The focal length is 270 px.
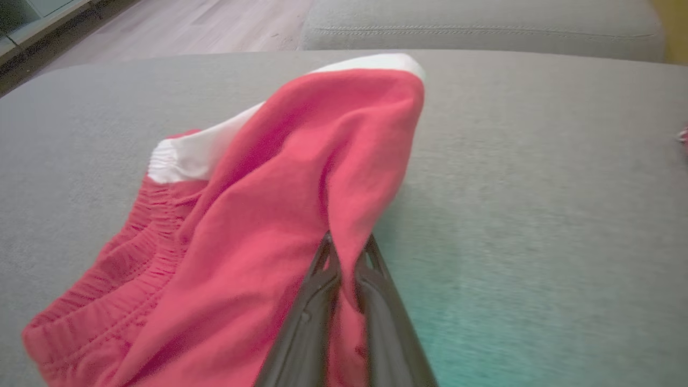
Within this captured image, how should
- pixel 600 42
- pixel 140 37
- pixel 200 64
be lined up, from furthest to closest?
1. pixel 140 37
2. pixel 600 42
3. pixel 200 64

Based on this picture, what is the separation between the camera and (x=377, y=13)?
38.7 cm

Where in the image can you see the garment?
(280, 215)

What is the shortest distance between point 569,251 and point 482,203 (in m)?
0.045

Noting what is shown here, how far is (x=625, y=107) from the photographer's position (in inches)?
7.01

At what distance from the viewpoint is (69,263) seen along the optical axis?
159 millimetres

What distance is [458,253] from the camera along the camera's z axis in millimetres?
131

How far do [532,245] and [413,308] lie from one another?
0.223 ft

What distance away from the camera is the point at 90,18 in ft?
5.652

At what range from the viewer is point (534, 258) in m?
0.126

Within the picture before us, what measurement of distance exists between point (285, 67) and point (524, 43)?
325 mm

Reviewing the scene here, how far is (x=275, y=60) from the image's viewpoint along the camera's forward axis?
27.6 centimetres

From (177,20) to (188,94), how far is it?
1.727 meters

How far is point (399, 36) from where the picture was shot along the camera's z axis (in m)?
0.380

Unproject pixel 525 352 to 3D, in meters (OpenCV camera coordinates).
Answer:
(0.075, 0.057, 0.107)

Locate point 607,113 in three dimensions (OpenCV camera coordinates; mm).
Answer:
(183, -71, 175)

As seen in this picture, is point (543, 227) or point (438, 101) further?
point (438, 101)
